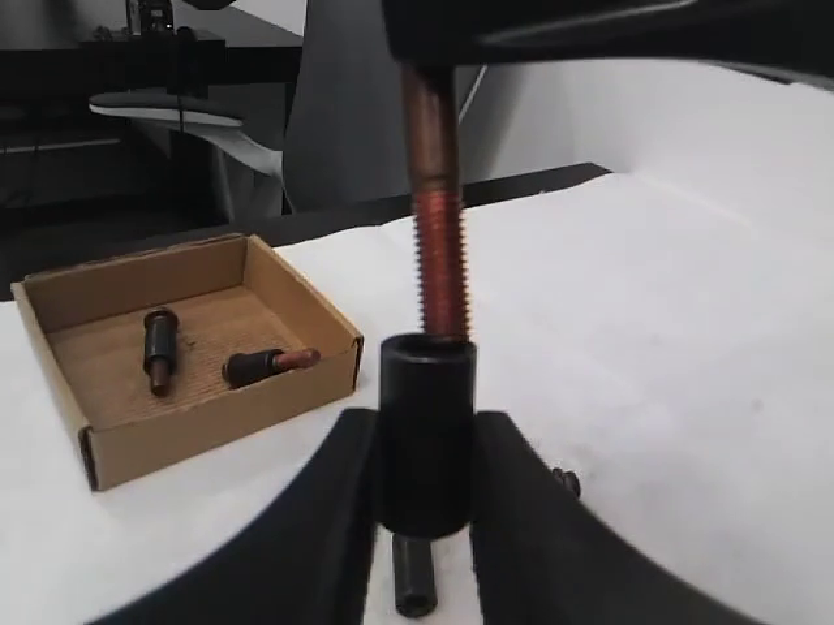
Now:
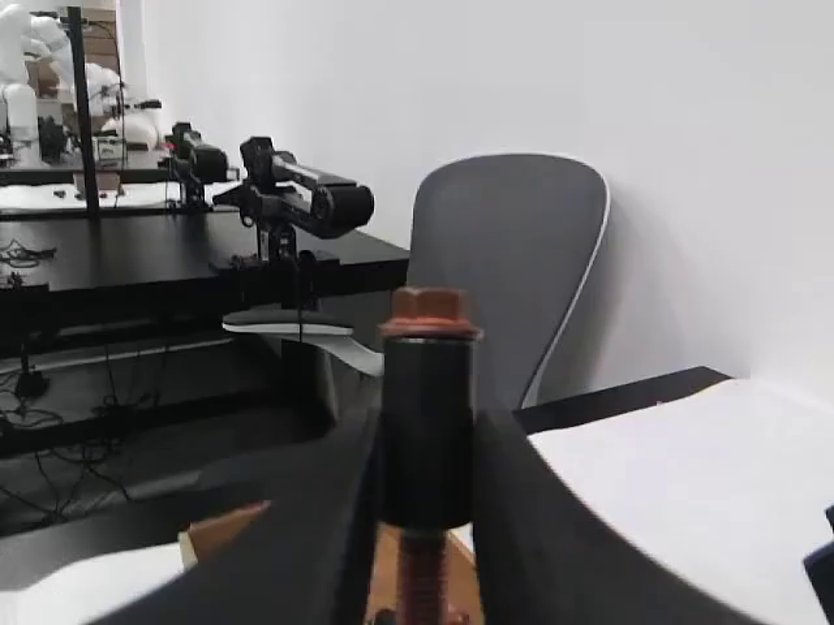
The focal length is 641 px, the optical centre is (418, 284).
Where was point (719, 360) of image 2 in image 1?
[606, 156]
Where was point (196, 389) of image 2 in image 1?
[75, 190]
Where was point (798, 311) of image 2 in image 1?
[686, 105]
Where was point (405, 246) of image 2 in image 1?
[297, 31]
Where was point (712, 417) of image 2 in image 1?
[590, 205]
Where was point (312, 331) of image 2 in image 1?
[194, 120]
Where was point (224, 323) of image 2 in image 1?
[92, 104]
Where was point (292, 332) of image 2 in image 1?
[171, 120]
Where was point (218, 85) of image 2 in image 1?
out of view
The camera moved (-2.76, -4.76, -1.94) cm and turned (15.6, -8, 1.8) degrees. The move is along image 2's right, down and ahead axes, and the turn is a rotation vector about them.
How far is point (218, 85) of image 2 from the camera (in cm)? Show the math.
Match in image 1: out of view, so can't triangulate
Depth by eye ≈ 271.4 cm
